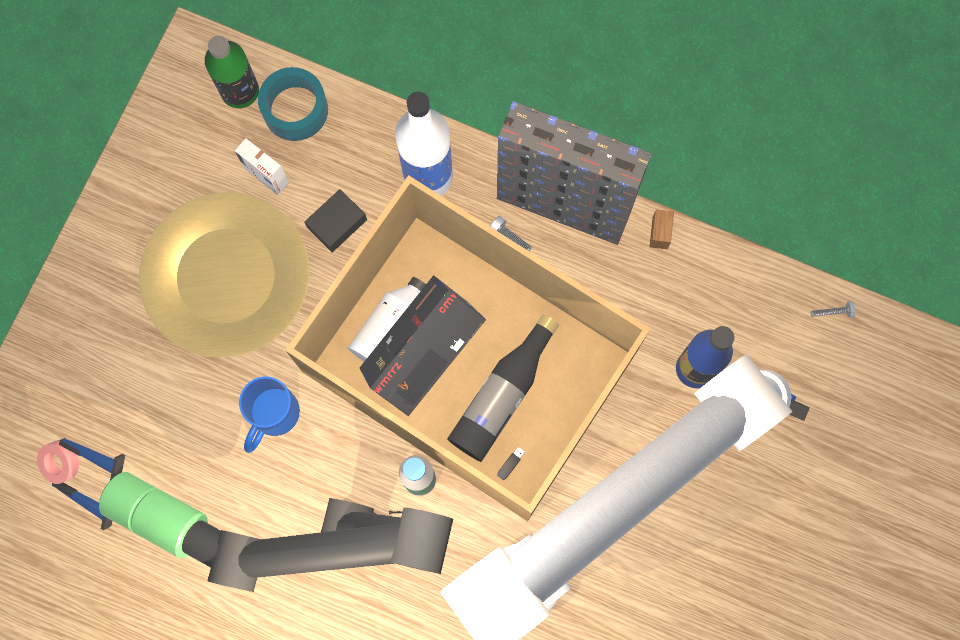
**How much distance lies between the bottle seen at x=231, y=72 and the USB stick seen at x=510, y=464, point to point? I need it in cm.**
71 centimeters.

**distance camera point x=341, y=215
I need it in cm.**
197 centimeters.

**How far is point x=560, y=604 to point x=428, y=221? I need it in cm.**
60 centimeters.

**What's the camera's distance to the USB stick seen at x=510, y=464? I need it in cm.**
191 centimeters.

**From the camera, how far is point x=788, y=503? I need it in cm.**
190 centimeters.

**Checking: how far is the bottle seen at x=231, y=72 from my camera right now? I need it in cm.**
192 centimeters.

